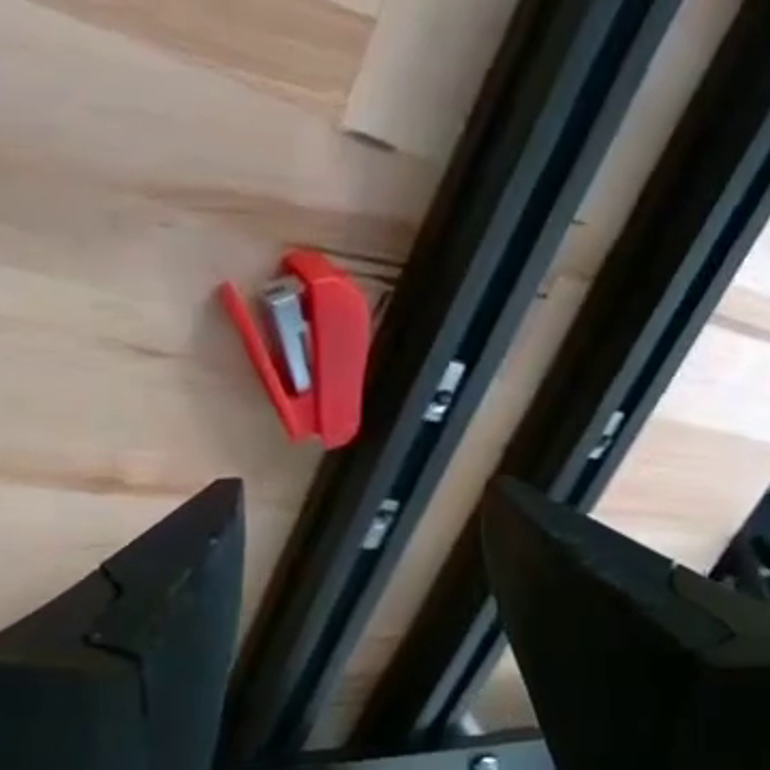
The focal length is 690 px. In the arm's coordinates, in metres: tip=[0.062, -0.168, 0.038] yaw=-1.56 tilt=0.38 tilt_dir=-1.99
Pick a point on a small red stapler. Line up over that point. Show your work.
Small red stapler: pixel (306, 351)
Where the gripper would land: (296, 388)
Offset right in the image: about 0.003 m
Offset up in the image: about 0.007 m
Image right, in the arm's axes = (cos(yaw), sin(yaw)) = (cos(-1.56), sin(-1.56)) = (0.011, -1.000)
Image up, in the arm's axes = (-sin(yaw), cos(yaw)) = (1.000, 0.011)
Move = offset right * image right + offset up * image up = 0.003 * (0.011, -1.000) + 0.007 * (1.000, 0.011) = (0.007, -0.003) m
New position = tip + move = (0.062, -0.168) + (0.007, -0.003) = (0.069, -0.171) m
Length of the move = sqrt(0.007^2 + (-0.003)^2) = 0.008 m
Lined up already (within 0.02 m)? 0.008 < 0.02, so yes
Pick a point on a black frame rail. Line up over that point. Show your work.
Black frame rail: pixel (469, 407)
Where the gripper would land: (296, 388)
Offset right in the image: about 0.039 m
Offset up in the image: about -0.009 m
Image right, in the arm's axes = (cos(yaw), sin(yaw)) = (cos(-1.56), sin(-1.56)) = (0.011, -1.000)
Image up, in the arm's axes = (-sin(yaw), cos(yaw)) = (1.000, 0.011)
Move = offset right * image right + offset up * image up = 0.039 * (0.011, -1.000) + (-0.009) * (1.000, 0.011) = (-0.009, -0.039) m
New position = tip + move = (0.062, -0.168) + (-0.009, -0.039) = (0.053, -0.207) m
Length of the move = sqrt((-0.009)^2 + (-0.039)^2) = 0.040 m
Lined up already (within 0.02 m)? 0.040 >= 0.02, so no
